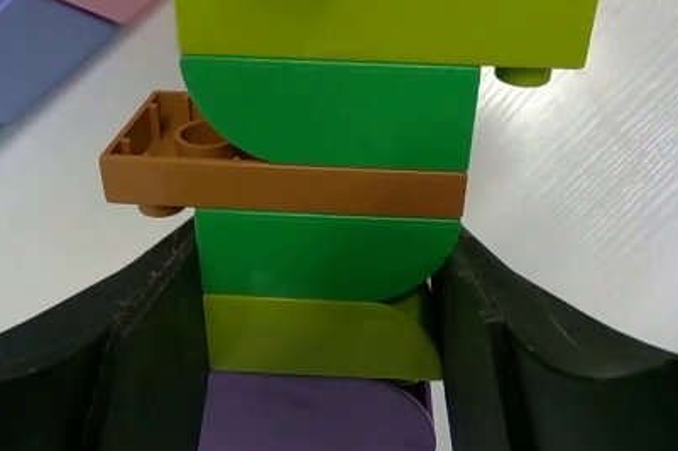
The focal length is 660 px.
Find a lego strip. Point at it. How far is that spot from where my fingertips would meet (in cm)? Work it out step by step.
Where the fingertips would meet: at (326, 232), depth ≈ 14.9 cm
Lego strip: at (332, 81), depth ≈ 10.7 cm
Forward = object depth - fingertip depth = 10.7 - 14.9 = -4.2 cm
Right of the fingertips ≈ 0.3 cm
Down from the fingertips ≈ -2.9 cm
Straight-line distance = √(forward² + right² + down²) = √((-4.2)² + 0.3² + (-2.9)²) = 5.1 cm
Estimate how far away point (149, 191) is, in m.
0.116
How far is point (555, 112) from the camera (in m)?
0.274
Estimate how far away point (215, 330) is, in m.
0.128
